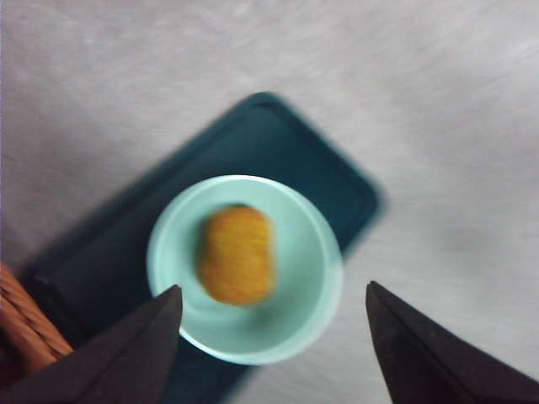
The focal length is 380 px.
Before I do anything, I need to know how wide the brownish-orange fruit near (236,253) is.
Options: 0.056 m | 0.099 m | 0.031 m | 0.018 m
0.056 m
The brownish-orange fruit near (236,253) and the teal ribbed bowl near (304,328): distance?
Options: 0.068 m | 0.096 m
0.068 m
